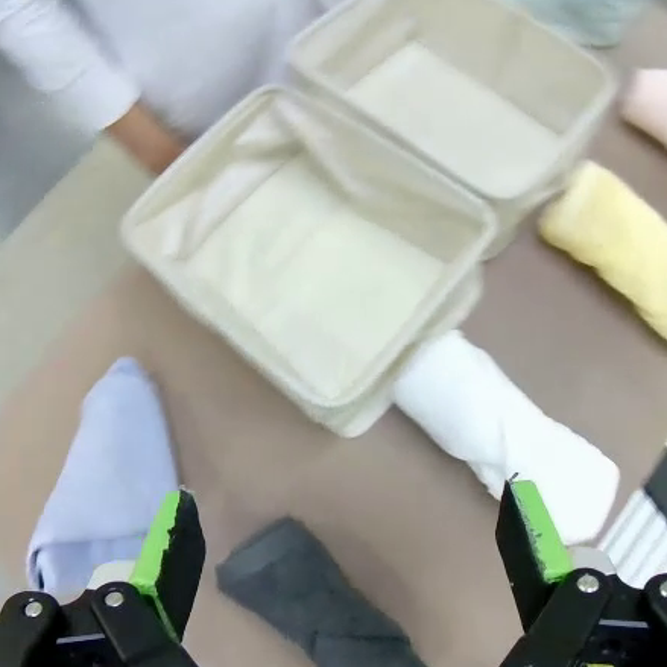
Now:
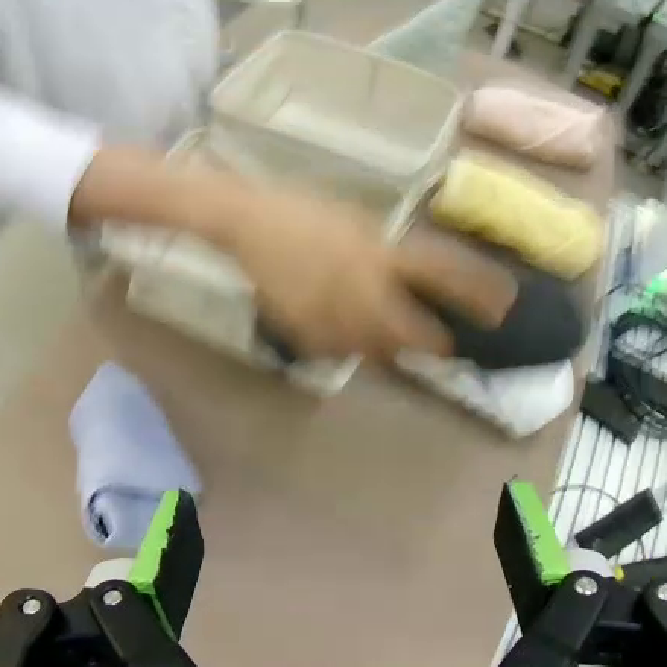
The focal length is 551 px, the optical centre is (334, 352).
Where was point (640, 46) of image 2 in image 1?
out of view
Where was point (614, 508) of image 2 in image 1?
hidden
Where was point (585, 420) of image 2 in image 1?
[643, 500]
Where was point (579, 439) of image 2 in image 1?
[628, 520]
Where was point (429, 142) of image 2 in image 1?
[559, 136]
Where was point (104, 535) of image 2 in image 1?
[45, 579]
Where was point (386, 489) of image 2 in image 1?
[375, 555]
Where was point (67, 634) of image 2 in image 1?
on the gripper
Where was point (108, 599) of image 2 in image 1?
on the gripper
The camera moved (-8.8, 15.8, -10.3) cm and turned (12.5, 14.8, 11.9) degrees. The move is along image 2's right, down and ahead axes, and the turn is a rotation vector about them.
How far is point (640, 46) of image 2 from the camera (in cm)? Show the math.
Same point in image 1: out of view, so can't triangulate
Estimated depth ≈ 169.8 cm
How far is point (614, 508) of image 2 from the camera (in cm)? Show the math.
Same point in image 1: hidden, so can't triangulate
Estimated depth ≈ 71.6 cm
